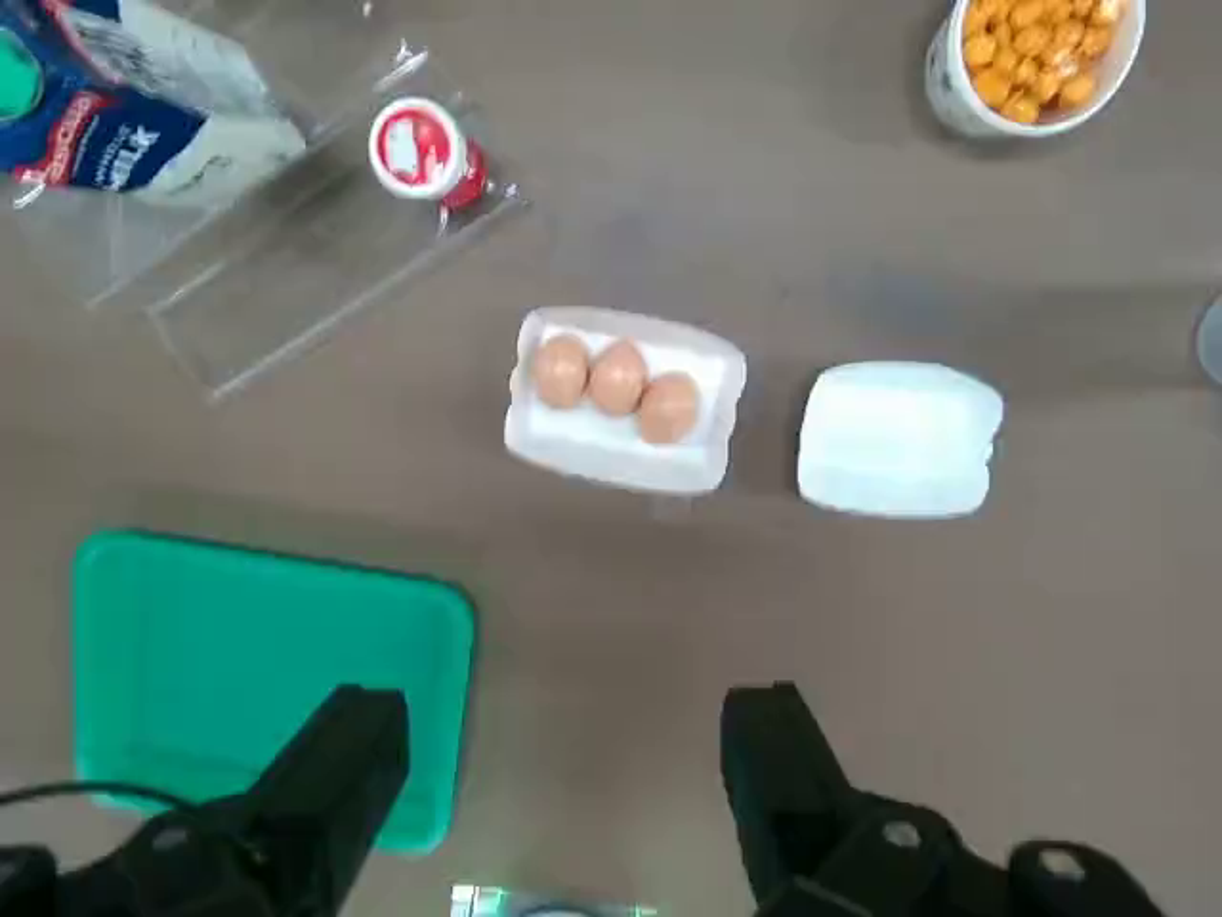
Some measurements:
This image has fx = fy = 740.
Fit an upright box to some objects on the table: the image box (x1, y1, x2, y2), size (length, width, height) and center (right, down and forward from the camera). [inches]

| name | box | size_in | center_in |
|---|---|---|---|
| white egg tray | [504, 308, 747, 495] | [6.9, 5.1, 1.0] | [0.4, -1.8, 22.7] |
| white plastic container | [798, 363, 1004, 520] | [5.8, 4.8, 0.6] | [8.9, -0.6, 22.9] |

